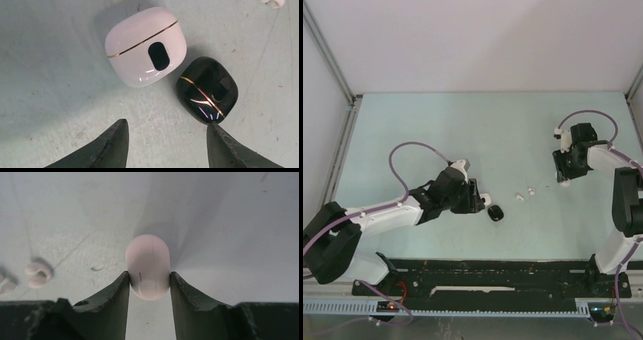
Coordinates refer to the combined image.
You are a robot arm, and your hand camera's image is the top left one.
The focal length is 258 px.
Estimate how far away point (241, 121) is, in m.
0.25
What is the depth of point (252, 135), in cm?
25.9
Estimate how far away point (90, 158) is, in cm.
9.3
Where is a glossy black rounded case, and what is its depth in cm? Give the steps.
Pixel: (207, 89)
Edge pixels: (190, 110), (225, 69)
Apparent size = √((225 − 190)² + (110 − 69)²) = 54 px
Real size ≈ 4.2 cm
Depth = focal length × real size / apparent size = 258 × 4.2 / 54 = 20.1 cm
